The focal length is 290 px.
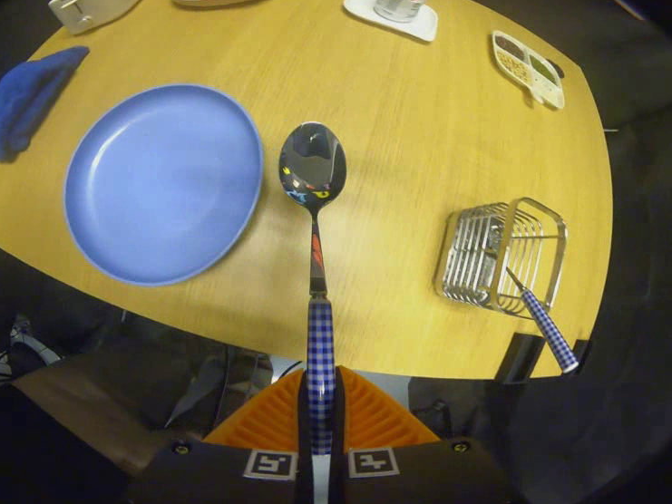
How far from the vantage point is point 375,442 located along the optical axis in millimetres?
75

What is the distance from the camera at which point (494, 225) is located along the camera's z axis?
0.736 ft

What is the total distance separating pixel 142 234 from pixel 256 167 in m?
0.13

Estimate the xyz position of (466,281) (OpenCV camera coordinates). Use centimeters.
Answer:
(11.5, 3.0, 23.9)

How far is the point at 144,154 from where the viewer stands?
8.82 inches

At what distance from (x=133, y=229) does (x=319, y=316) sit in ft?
0.68

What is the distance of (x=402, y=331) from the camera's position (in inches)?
10.66

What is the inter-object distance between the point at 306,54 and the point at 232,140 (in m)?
0.15

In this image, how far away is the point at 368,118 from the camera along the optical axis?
264mm

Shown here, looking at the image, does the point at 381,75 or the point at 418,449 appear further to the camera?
the point at 381,75

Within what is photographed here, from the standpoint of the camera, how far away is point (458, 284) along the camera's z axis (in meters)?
0.24

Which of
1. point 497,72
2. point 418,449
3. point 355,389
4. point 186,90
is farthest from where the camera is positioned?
point 497,72

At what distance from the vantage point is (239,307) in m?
0.25

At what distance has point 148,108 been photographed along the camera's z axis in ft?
0.69

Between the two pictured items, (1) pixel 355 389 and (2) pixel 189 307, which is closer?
(1) pixel 355 389

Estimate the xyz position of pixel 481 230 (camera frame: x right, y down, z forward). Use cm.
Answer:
(12.9, -2.1, 23.6)

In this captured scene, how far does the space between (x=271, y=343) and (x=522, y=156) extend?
382 millimetres
